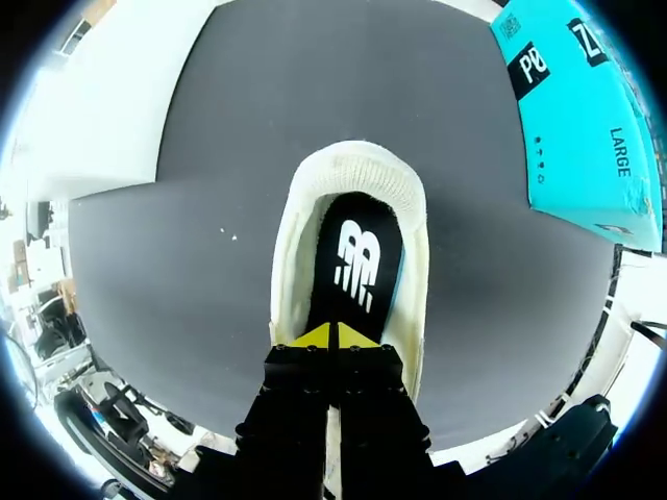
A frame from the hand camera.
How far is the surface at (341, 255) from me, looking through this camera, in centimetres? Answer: That's 14.0 centimetres.
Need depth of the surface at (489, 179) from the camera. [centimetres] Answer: 16.5 centimetres from the camera.
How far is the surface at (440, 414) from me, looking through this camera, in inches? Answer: Somewhere near 8.0 inches.
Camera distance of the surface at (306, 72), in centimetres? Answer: 15.9 centimetres, roughly.
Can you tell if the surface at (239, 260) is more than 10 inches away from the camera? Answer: nope
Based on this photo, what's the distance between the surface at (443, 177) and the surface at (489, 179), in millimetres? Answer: It comes to 53 millimetres.
